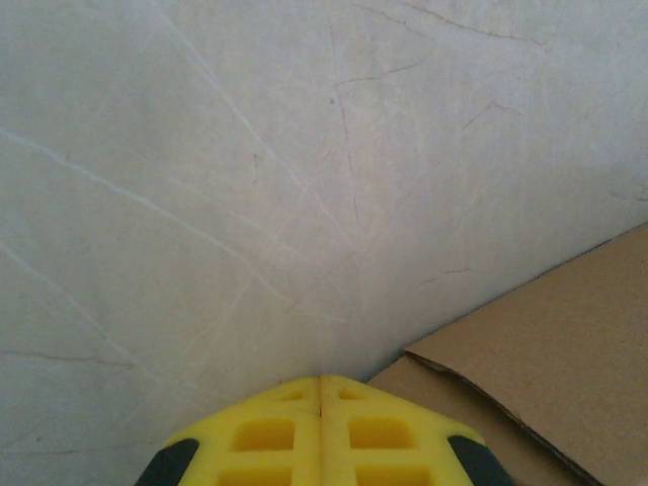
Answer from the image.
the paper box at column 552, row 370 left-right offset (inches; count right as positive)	1.9
